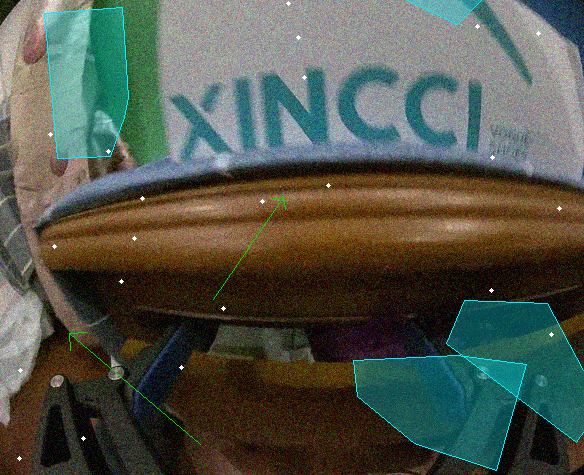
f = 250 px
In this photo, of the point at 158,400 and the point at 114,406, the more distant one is the point at 158,400.
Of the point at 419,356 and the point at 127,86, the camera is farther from the point at 127,86.
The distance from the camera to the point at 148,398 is 0.061m.
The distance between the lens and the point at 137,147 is 0.592m.
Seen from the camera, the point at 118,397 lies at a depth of 0.051m.
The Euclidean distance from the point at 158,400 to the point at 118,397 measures 0.020m.
